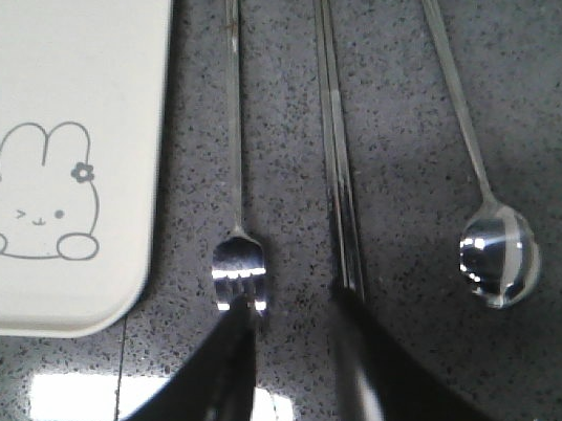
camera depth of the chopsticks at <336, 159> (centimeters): 25
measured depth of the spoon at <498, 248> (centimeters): 24
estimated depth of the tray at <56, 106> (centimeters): 27
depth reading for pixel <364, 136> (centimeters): 26
